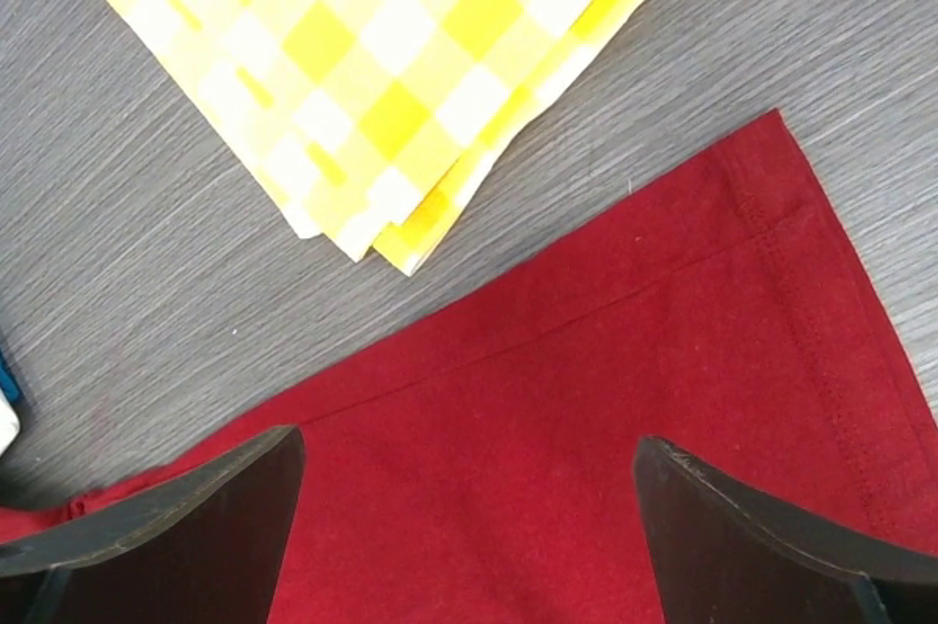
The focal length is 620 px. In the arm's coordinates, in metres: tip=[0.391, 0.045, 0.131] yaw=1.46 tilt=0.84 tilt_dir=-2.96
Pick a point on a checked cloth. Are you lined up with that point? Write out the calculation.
Checked cloth: pixel (380, 94)
Spot straight below the gripper: (551, 400)
Offset right in the picture: about -0.069 m
Offset up in the picture: about 0.124 m
Picture right, in the arm's axes = (cos(yaw), sin(yaw)) = (cos(1.46), sin(1.46)) = (0.111, 0.994)
Picture up, in the arm's axes = (-sin(yaw), cos(yaw)) = (-0.994, 0.111)
Move = offset right * picture right + offset up * picture up = -0.069 * (0.111, 0.994) + 0.124 * (-0.994, 0.111) = (-0.131, -0.055) m
New position = tip + move = (0.391, 0.045) + (-0.131, -0.055) = (0.260, -0.010) m
Distance to move = sqrt((-0.131)^2 + (-0.055)^2) = 0.142 m
Lined up (within 0.02 m)? 0.142 >= 0.02, so no
